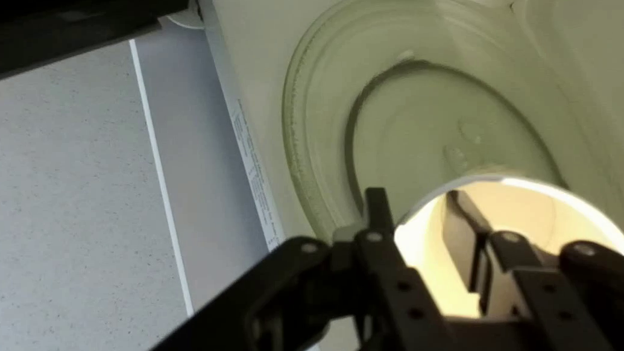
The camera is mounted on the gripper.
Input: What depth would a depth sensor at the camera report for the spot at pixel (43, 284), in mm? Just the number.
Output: 676
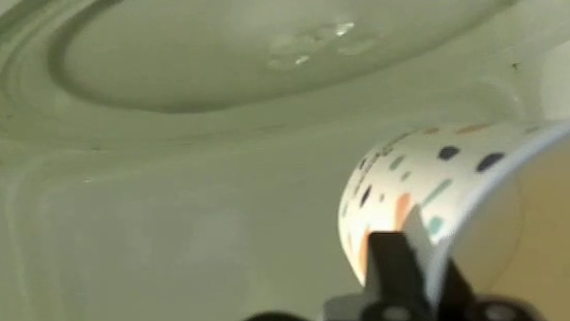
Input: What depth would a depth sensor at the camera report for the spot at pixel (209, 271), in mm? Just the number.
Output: 451
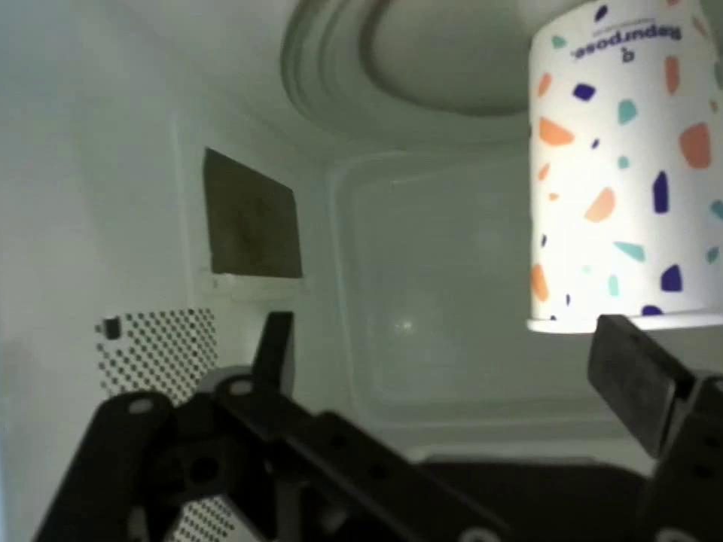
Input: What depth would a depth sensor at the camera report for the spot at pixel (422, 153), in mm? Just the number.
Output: 377
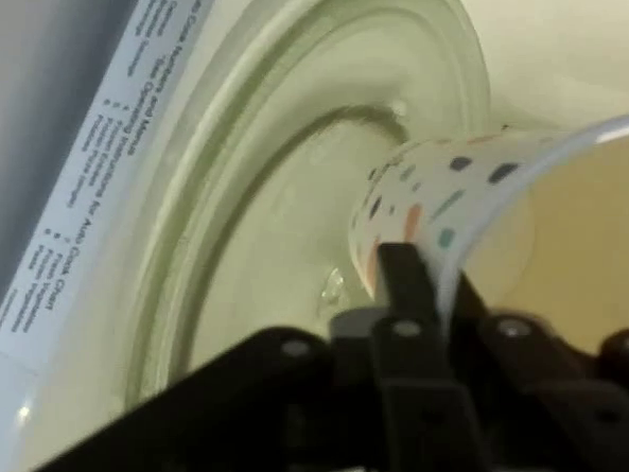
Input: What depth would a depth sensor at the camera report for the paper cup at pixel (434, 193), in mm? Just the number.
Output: 179
